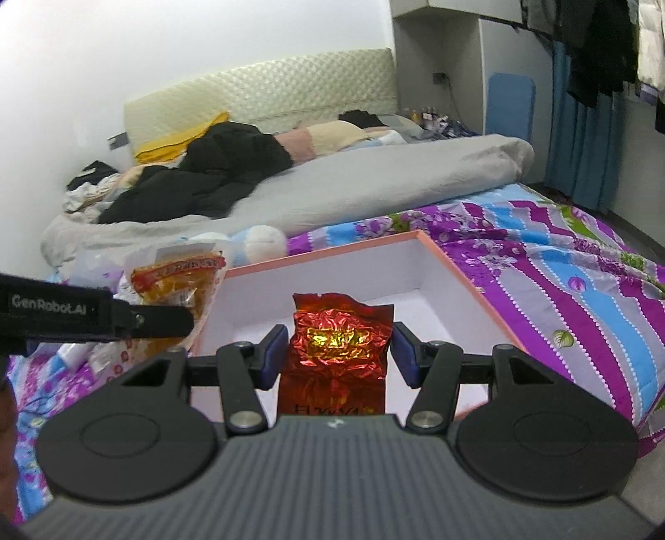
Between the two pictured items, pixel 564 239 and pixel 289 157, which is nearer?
pixel 564 239

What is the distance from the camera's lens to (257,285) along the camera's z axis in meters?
0.47

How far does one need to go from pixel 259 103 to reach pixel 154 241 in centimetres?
137.9

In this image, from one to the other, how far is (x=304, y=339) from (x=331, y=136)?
1206 mm

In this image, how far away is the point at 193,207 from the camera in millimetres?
802

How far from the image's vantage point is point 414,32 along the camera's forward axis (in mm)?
1676

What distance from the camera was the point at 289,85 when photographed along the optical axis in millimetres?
1712

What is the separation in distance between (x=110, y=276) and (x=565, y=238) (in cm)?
100.3

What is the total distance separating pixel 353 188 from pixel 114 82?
198.5 centimetres

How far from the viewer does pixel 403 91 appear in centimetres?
190.1

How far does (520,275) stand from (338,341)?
0.51m

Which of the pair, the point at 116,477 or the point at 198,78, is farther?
the point at 198,78

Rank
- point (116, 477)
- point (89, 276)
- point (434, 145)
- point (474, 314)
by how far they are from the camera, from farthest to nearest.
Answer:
point (434, 145)
point (89, 276)
point (474, 314)
point (116, 477)

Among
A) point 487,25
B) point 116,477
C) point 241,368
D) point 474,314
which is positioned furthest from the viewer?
point 487,25

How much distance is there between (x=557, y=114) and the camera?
1.70 m

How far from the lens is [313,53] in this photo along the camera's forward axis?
5.593ft

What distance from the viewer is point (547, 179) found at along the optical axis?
2.04 meters

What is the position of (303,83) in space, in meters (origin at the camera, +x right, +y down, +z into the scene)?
(-0.212, -1.102, 1.722)

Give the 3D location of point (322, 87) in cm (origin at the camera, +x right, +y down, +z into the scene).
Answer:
(-9.5, -108.4, 175.9)

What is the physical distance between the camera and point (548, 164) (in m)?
1.96

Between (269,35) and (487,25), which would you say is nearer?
(487,25)

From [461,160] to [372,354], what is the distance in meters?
0.88

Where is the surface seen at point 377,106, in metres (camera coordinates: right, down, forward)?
(0.272, -1.015, 1.894)
